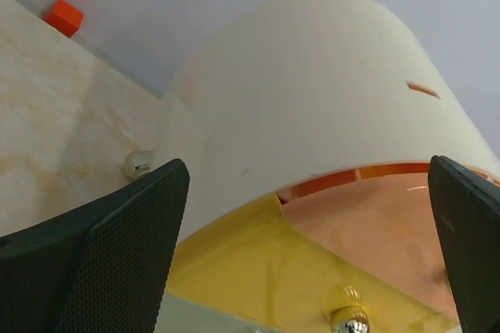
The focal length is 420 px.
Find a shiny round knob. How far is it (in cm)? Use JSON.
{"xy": [350, 319], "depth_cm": 23.6}
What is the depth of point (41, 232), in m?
0.082
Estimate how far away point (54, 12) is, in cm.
37.2
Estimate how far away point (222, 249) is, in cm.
18.2
